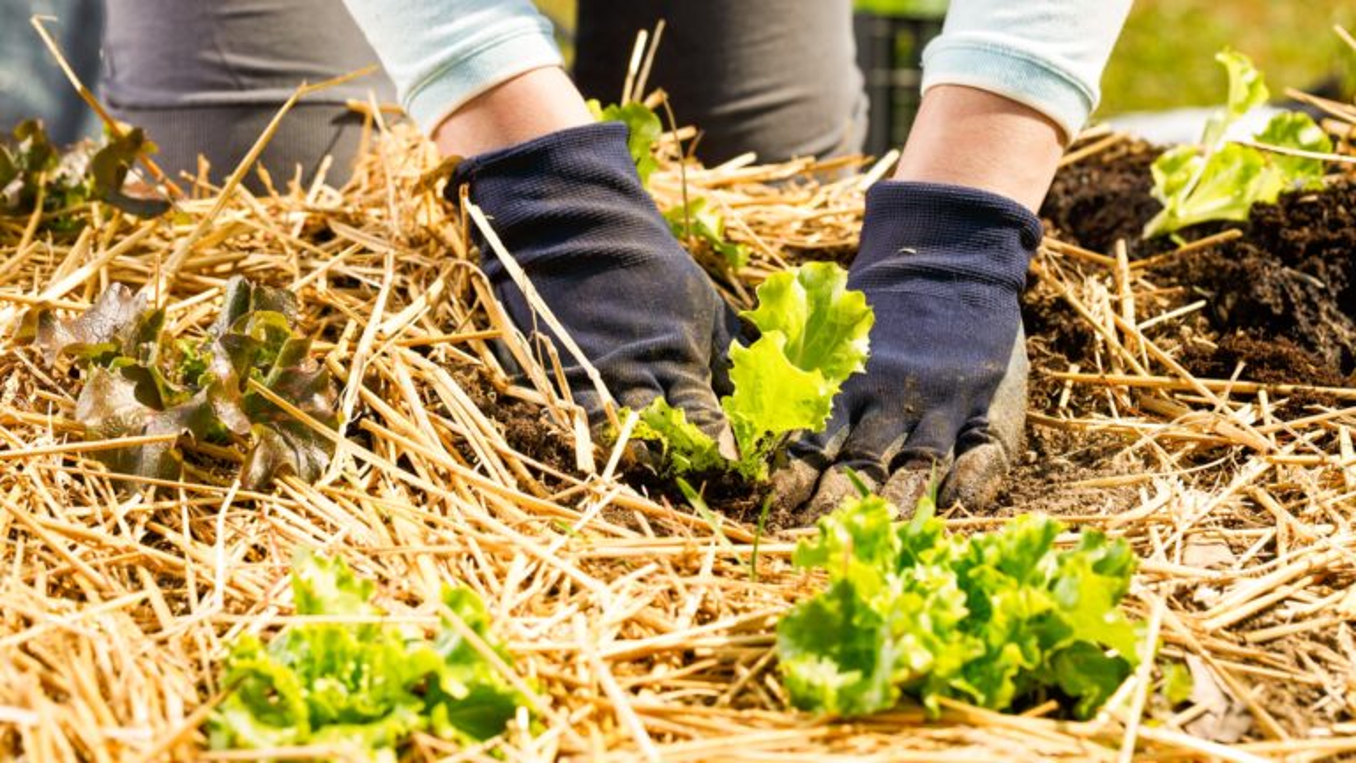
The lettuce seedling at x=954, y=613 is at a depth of 0.789 metres.
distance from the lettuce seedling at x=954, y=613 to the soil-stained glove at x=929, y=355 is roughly 0.262 metres
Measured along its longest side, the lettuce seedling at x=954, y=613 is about 0.151 metres.
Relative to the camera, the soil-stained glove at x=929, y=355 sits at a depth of 1.025 metres.
